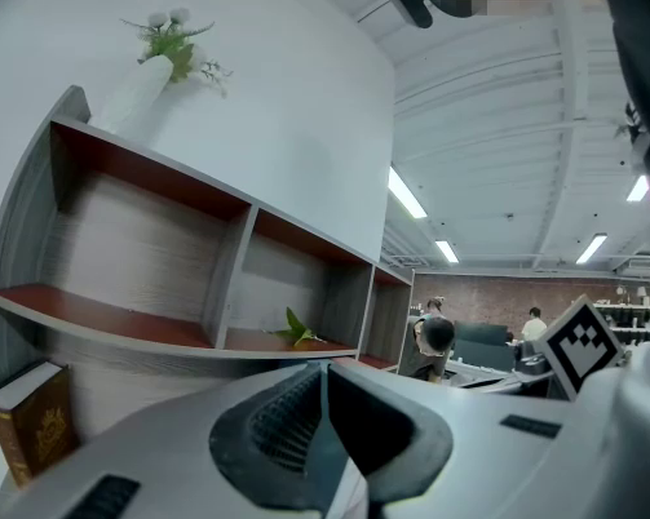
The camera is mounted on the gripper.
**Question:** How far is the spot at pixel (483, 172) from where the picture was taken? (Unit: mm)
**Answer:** 1790mm

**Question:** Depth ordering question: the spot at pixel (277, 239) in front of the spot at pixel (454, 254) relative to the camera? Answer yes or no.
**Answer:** Yes

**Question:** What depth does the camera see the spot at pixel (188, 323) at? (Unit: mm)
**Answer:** 283mm

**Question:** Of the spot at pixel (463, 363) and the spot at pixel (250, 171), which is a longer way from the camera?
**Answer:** The spot at pixel (463, 363)

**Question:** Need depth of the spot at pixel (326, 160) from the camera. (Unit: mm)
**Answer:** 552mm

